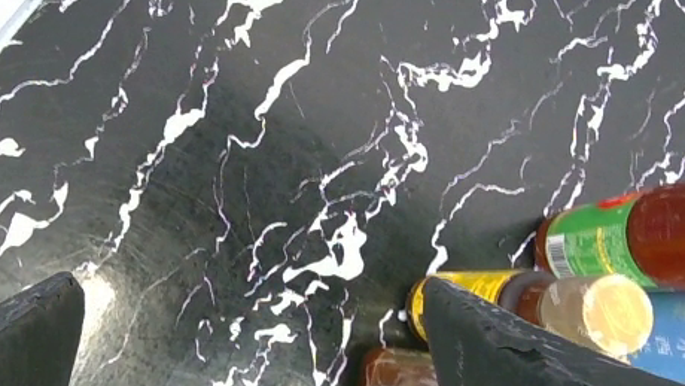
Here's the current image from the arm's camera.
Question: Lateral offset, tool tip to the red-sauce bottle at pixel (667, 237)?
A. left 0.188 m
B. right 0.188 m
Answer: B

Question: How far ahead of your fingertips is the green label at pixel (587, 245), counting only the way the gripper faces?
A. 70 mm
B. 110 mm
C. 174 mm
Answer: B

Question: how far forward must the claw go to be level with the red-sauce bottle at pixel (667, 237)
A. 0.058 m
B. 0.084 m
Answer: B

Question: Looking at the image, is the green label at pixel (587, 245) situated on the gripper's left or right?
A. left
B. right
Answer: B

